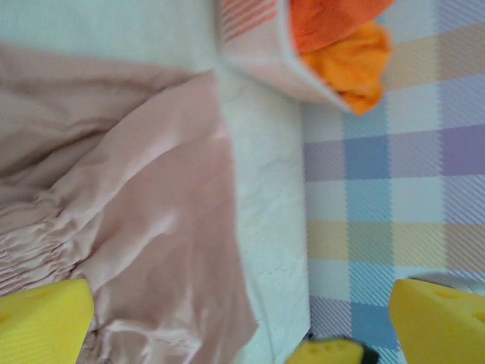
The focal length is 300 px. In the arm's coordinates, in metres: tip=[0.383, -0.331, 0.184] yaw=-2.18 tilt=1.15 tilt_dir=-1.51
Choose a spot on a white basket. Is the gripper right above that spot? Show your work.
White basket: pixel (249, 37)
Going straight down, the gripper lands at: (30, 269)
Offset right in the picture ≈ 0.184 m
Offset up in the picture ≈ 0.228 m
Picture right, in the arm's axes = (cos(yaw), sin(yaw)) = (cos(-2.18), sin(-2.18)) = (-0.572, -0.820)
Picture up, in the arm's axes = (-sin(yaw), cos(yaw)) = (0.820, -0.572)
Move = offset right × picture right + offset up × picture up = 0.184 × (-0.572, -0.820) + 0.228 × (0.820, -0.572) = (0.082, -0.281) m
New position = tip + move = (0.383, -0.331) + (0.082, -0.281) = (0.465, -0.612) m
Distance to move = √(0.082² + (-0.281)²) = 0.293 m
Lined up (within 0.02 m)? 0.293 ≥ 0.02, so no
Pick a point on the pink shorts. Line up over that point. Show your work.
Pink shorts: pixel (151, 227)
Going straight down, the gripper lands at: (30, 269)
Offset right in the picture ≈ 0.082 m
Offset up in the picture ≈ 0.022 m
Picture right, in the arm's axes = (cos(yaw), sin(yaw)) = (cos(-2.18), sin(-2.18)) = (-0.572, -0.820)
Picture up, in the arm's axes = (-sin(yaw), cos(yaw)) = (0.820, -0.572)
Move = offset right × picture right + offset up × picture up = 0.082 × (-0.572, -0.820) + 0.022 × (0.820, -0.572) = (-0.029, -0.080) m
New position = tip + move = (0.383, -0.331) + (-0.029, -0.080) = (0.354, -0.411) m
Distance to move = √((-0.029)² + (-0.080)²) = 0.085 m
Lined up before moving (within 0.02 m)? 0.085 ≥ 0.02, so no
